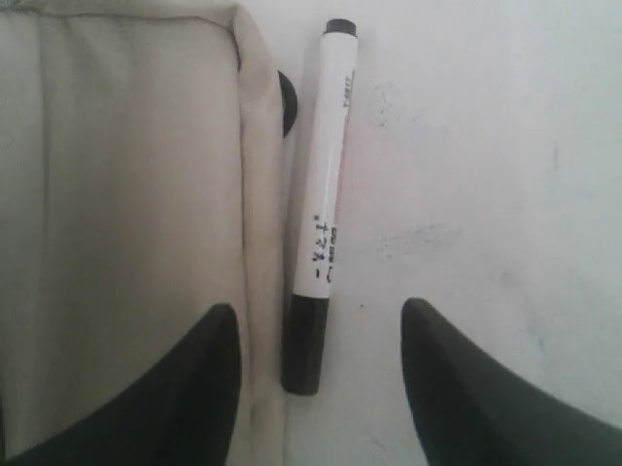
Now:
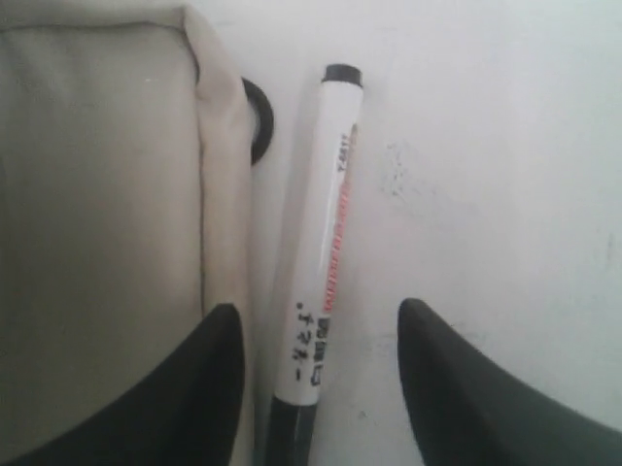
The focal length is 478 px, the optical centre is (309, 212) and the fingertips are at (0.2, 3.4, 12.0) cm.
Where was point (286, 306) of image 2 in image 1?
[303, 219]
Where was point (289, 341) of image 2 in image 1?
[308, 247]
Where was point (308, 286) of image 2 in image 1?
[321, 203]
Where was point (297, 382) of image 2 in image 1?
[317, 278]
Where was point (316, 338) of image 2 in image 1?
[330, 243]
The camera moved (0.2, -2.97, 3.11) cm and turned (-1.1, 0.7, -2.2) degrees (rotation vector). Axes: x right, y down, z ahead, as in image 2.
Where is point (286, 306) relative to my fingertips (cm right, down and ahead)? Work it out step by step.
In image 1: (303, 219)
Lens distortion: small
Without the rotation = (303, 219) rotated by (1.1, -0.7, 2.2) degrees = (297, 209)
Disparity in y = 209 - 306 = -97 px
Pixels from centre = 209 - 212 = -3 px
Depth = (focal length · move down - pixels from centre · move ahead) / disparity = (478 · (-2.97) - (-3) · 3.11) / (-97) = (-1419.66 - (-9.33)) / (-97) = -1410.33 / (-97) = 14.5 cm
Right of the camera = (x - centre x) · depth / focal length = (286 - 309) · 14.5 / 478 = -0.7 cm
Down from the camera = (y - centre y) · depth / focal length = (306 - 212) · 14.5 / 478 = 2.9 cm
From the fingertips = (right, down, depth) - fingertips = (-0.7, 2.9, 14.5) - (0.2, 3.4, 12.0) = (-0.9, -0.5, 2.5) cm
Between the fingers? no
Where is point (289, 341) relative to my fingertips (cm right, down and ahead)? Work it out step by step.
In image 1: (308, 247)
Lens distortion: small
Without the rotation = (308, 247) rotated by (1.1, -0.7, 2.2) degrees = (301, 238)
Disparity in y = 238 - 341 = -103 px
Pixels from centre = 238 - 212 = 26 px
Depth = (focal length · move down - pixels from centre · move ahead) / disparity = (478 · (-2.97) - 26 · 3.11) / (-103) = (-1419.66 - 80.86) / (-103) = -1500.52 / (-103) = 14.6 cm
Right of the camera = (x - centre x) · depth / focal length = (289 - 309) · 14.6 / 478 = -0.6 cm
Down from the camera = (y - centre y) · depth / focal length = (341 - 212) · 14.6 / 478 = 3.9 cm
From the fingertips = (right, down, depth) - fingertips = (-0.6, 3.9, 14.6) - (0.2, 3.4, 12.0) = (-0.8, 0.5, 2.6) cm
Between the fingers? no
